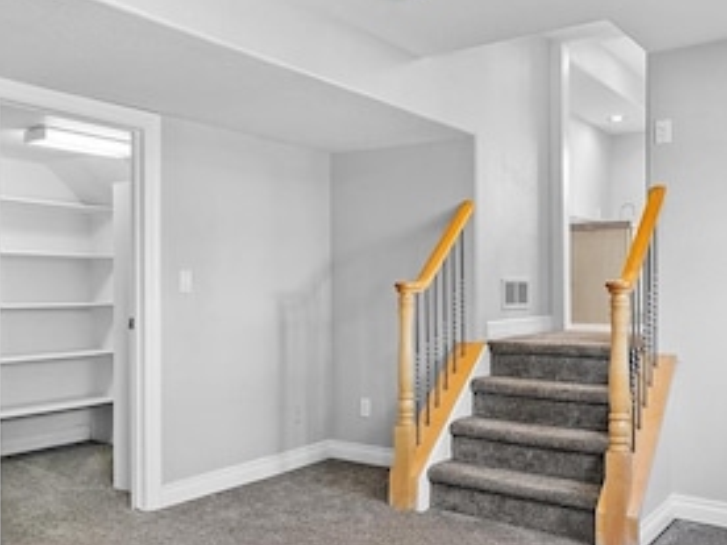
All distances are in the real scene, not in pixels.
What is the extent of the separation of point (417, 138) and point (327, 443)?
6.72 feet

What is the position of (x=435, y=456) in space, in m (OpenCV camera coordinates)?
(0.37, 0.96, 4.19)

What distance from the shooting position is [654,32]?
150 inches

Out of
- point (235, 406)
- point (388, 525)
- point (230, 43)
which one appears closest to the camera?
point (230, 43)

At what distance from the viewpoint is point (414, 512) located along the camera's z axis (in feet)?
13.2

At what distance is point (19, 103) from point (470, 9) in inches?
79.0

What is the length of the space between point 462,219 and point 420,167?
0.57 metres

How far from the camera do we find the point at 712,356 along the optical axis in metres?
3.92

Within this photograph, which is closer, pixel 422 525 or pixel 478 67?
pixel 422 525

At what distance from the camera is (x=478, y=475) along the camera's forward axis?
3.97 m

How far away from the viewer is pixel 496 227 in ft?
16.5

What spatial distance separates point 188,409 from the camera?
4343 mm

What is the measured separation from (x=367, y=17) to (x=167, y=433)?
2327 mm

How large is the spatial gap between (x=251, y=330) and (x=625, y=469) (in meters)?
2.27

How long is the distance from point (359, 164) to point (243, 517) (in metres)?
2.39

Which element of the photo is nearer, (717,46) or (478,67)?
(717,46)

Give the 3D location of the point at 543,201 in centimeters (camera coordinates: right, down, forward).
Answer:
(125, -49, 573)

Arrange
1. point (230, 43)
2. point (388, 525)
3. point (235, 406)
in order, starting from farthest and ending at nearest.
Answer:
point (235, 406) > point (388, 525) > point (230, 43)

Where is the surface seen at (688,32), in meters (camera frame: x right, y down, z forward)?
(1.49, -1.10, 3.81)

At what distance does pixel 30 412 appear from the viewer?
5.16 m

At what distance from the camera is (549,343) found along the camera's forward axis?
4561mm

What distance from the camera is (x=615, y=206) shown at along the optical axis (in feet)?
28.1

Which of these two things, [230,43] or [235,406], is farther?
[235,406]
